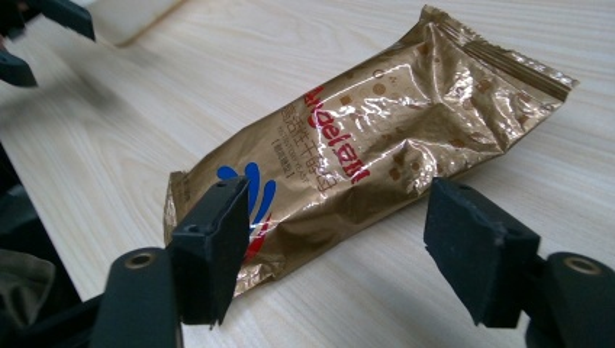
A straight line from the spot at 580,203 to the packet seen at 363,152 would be 96 millimeters long.
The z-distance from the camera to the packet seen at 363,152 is 143 millimeters.
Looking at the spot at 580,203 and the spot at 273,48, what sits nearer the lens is the spot at 580,203.
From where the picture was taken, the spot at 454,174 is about 134 millimeters away.
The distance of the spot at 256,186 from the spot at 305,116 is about 43 millimeters.
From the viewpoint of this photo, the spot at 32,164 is 281 millimeters away.
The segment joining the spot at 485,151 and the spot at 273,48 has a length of 195 millimeters.
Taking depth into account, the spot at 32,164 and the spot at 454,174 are 342 millimeters apart.
